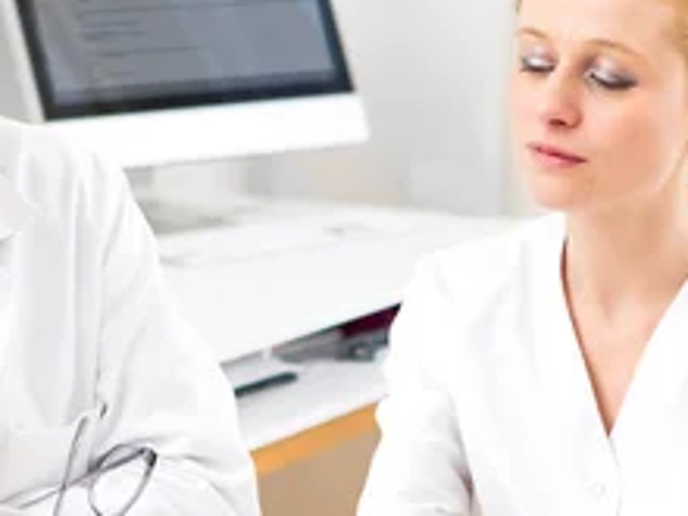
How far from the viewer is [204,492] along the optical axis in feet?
7.00

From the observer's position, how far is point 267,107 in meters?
3.61

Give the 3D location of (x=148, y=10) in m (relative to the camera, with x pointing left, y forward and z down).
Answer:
(0.27, 3.51, -0.35)

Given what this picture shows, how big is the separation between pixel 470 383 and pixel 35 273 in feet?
1.29

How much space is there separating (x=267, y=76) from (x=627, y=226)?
1602 mm

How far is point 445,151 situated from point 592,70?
6.02 ft

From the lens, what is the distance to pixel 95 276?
7.23 feet

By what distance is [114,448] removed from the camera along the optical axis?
2176 millimetres

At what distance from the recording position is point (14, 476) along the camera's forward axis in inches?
83.5

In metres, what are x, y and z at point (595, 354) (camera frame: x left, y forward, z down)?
(-0.22, 2.10, 0.08)

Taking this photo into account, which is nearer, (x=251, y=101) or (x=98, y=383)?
(x=98, y=383)

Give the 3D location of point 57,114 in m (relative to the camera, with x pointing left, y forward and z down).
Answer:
(0.38, 3.35, -0.19)

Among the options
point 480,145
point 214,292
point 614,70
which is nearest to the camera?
point 614,70

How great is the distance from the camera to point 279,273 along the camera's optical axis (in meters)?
3.30

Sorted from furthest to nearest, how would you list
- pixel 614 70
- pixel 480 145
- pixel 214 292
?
pixel 480 145, pixel 214 292, pixel 614 70

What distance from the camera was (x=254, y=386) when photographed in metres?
3.02

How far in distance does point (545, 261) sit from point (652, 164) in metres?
0.15

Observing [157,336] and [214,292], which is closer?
[157,336]

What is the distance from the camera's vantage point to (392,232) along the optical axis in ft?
11.7

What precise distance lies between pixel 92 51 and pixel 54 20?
69 mm

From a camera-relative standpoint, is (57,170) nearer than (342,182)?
Yes

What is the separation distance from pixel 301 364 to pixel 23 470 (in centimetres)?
105

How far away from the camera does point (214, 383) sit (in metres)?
2.24
